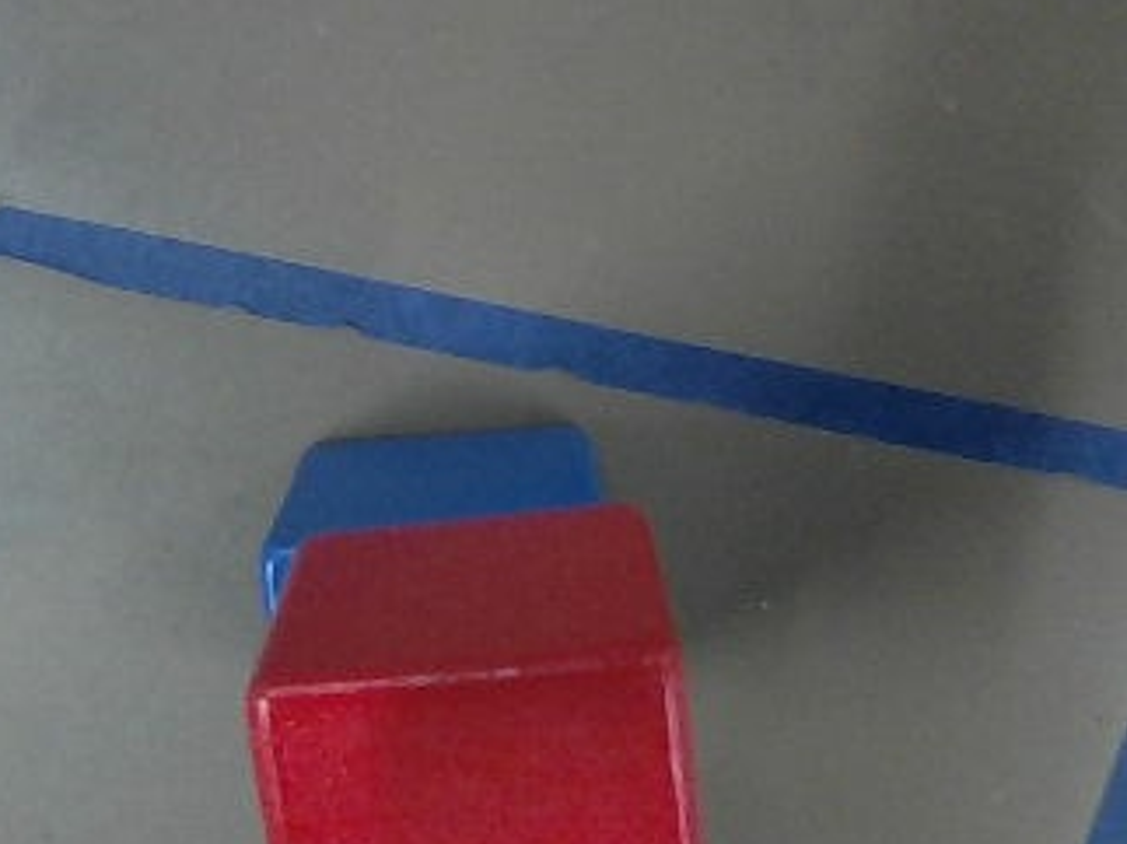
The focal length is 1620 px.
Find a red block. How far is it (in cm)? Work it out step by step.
Pixel: (467, 719)
Endpoints: (265, 804), (686, 759)
Apparent size = sqrt((686 - 265)^2 + (804 - 759)^2) = 423 px
True size ≈ 4.7 cm
Depth = focal length * true size / apparent size = 1620 * 4.7 / 423 = 18.0 cm
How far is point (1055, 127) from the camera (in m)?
0.254
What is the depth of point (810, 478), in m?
0.272
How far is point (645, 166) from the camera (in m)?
0.259
